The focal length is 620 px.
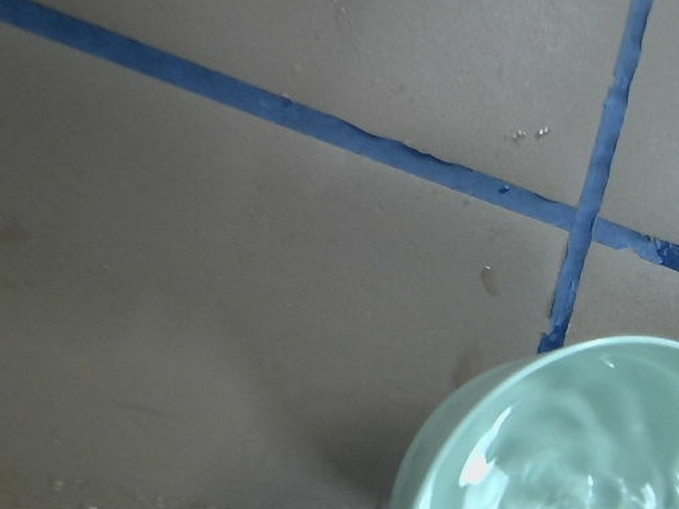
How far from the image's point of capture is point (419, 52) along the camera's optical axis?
9.08 inches

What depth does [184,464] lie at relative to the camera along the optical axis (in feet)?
0.70

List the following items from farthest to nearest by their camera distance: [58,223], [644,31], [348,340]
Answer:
[644,31] > [348,340] > [58,223]

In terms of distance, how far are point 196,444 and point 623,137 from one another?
0.664 feet

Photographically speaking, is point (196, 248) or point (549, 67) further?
point (549, 67)

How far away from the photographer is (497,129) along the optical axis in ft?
0.78

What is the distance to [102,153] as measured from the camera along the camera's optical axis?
0.680 feet

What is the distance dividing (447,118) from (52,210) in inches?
5.59

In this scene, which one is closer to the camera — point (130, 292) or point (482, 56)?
point (130, 292)

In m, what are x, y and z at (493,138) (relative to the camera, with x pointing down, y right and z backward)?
(-0.045, 0.059, -0.238)

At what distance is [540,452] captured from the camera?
20.8 centimetres

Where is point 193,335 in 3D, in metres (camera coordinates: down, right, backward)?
(0.028, -0.050, -0.214)

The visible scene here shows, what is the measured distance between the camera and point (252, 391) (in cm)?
21.9

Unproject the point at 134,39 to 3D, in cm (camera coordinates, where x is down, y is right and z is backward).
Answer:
(-7.2, -6.8, -20.9)

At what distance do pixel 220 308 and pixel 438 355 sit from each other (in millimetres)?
83

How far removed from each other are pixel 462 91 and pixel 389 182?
4.6cm

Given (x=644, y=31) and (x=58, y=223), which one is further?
(x=644, y=31)

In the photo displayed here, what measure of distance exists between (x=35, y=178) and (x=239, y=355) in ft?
0.29

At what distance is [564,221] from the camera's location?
0.803 ft

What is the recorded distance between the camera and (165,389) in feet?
0.70

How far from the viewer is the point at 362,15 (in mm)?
226

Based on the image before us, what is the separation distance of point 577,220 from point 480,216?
0.139ft

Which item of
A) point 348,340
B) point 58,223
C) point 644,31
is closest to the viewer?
point 58,223
